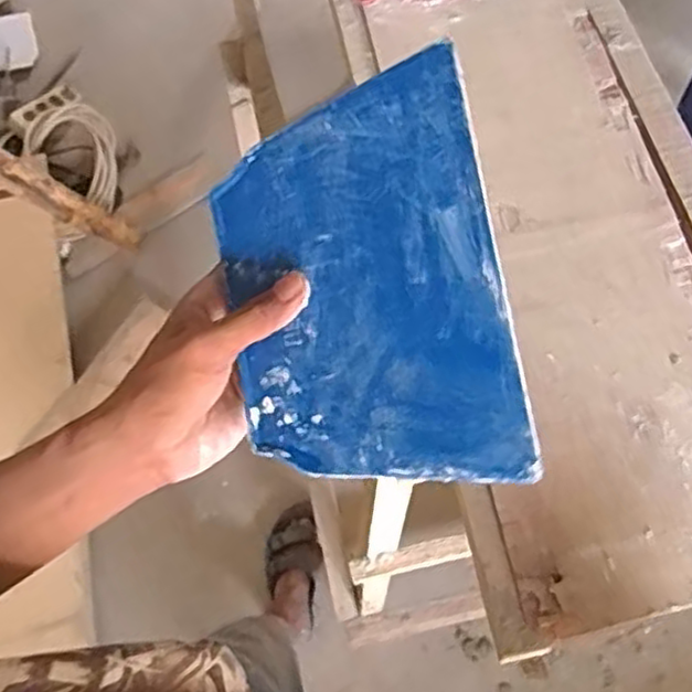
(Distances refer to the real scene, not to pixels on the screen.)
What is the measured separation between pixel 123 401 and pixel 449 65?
0.231 meters

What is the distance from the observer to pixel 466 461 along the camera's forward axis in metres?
0.364

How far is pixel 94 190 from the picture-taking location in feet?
6.175

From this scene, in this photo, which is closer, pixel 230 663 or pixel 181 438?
pixel 181 438

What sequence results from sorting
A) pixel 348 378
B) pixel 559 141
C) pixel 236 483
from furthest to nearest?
pixel 236 483 → pixel 559 141 → pixel 348 378

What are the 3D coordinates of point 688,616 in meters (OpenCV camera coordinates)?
(0.654, 0.518, 1.381)

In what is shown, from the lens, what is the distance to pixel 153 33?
218.1 centimetres

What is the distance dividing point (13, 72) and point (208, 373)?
207.4cm

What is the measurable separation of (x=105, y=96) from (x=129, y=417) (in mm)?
1940

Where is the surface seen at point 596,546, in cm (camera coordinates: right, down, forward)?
(17.2, 13.8, 50.3)

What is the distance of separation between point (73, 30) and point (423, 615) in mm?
1806

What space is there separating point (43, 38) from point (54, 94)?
0.867 ft

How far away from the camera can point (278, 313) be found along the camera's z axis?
39.6cm

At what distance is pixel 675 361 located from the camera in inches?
21.69

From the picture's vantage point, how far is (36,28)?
222.6cm

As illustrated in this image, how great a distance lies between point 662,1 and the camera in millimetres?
2492

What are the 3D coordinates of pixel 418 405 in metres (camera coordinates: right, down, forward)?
(0.037, 0.030, 0.377)

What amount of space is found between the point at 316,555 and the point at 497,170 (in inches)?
36.67

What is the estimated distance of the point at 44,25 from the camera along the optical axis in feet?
7.322

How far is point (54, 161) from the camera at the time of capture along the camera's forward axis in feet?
6.596

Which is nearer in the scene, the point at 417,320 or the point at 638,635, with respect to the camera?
the point at 417,320

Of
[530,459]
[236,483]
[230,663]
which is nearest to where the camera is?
[530,459]

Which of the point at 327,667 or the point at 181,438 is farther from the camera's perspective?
the point at 327,667
